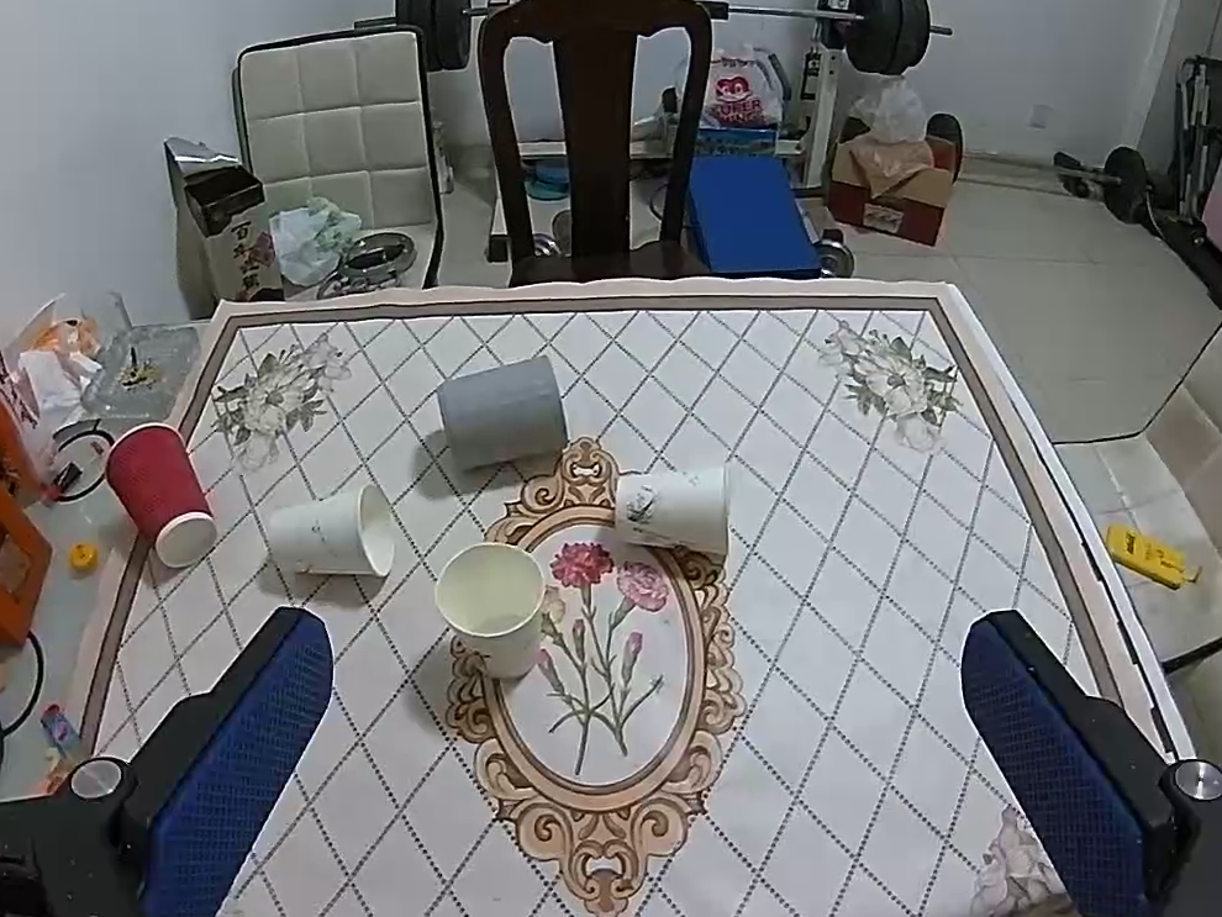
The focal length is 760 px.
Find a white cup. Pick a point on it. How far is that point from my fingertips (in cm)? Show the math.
Where the fingertips would meet: pixel (650, 608), depth: about 12.9 cm
White cup: pixel (489, 593), depth: about 49.3 cm
Ahead = object depth - fingertip depth = 49.3 - 12.9 = 36.4 cm
Right of the fingertips: about -10.5 cm
Down from the fingertips: about 9.4 cm
Total distance = sqrt(ahead^2 + right^2 + down^2) = sqrt(36.4^2 + (-10.5)^2 + 9.4^2) = 39.0 cm
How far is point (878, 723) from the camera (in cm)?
50.3
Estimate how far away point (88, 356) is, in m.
0.71
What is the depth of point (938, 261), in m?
2.26
